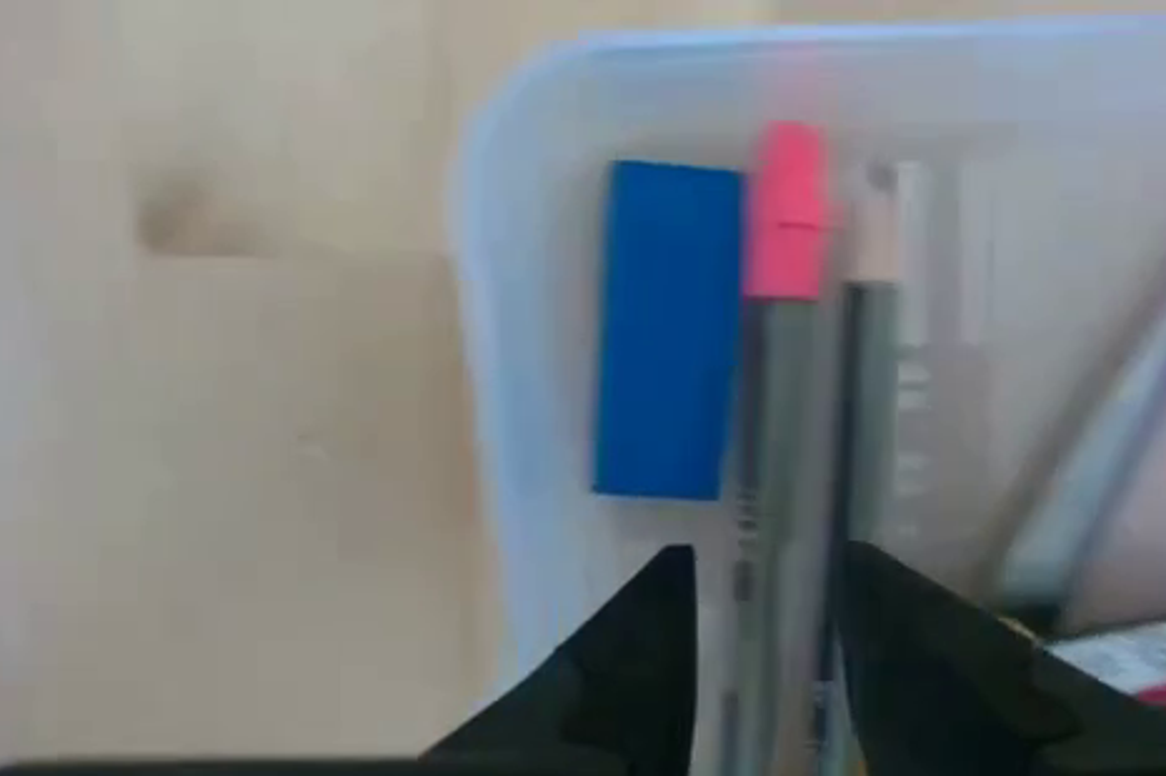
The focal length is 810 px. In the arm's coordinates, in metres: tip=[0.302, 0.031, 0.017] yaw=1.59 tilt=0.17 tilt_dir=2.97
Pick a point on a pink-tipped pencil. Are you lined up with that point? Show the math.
Pink-tipped pencil: pixel (779, 376)
Spot straight below the gripper: (763, 559)
Offset right in the image: about 0.002 m
Offset up in the image: about 0.027 m
Image right, in the arm's axes = (cos(yaw), sin(yaw)) = (cos(1.59), sin(1.59)) = (-0.019, 1.000)
Image up, in the arm's axes = (-sin(yaw), cos(yaw)) = (-1.000, -0.019)
Move = offset right * image right + offset up * image up = 0.002 * (-0.019, 1.000) + 0.027 * (-1.000, -0.019) = (-0.027, 0.001) m
Goal = tip + move = (0.302, 0.031) + (-0.027, 0.001) = (0.275, 0.032) m
Length of the move = sqrt((-0.027)^2 + 0.001^2) = 0.027 m
Lined up (within 0.02 m)? 0.027 >= 0.02, so no
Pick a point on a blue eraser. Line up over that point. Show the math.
Blue eraser: pixel (666, 326)
Spot straight below the gripper: (763, 559)
Offset right in the image: about -0.014 m
Offset up in the image: about 0.033 m
Image right, in the arm's axes = (cos(yaw), sin(yaw)) = (cos(1.59), sin(1.59)) = (-0.019, 1.000)
Image up, in the arm's axes = (-sin(yaw), cos(yaw)) = (-1.000, -0.019)
Move = offset right * image right + offset up * image up = -0.014 * (-0.019, 1.000) + 0.033 * (-1.000, -0.019) = (-0.033, -0.015) m
Goal = tip + move = (0.302, 0.031) + (-0.033, -0.015) = (0.269, 0.016) m
Length of the move = sqrt((-0.033)^2 + (-0.015)^2) = 0.036 m
Lined up to begin with (within 0.02 m)? 0.036 >= 0.02, so no
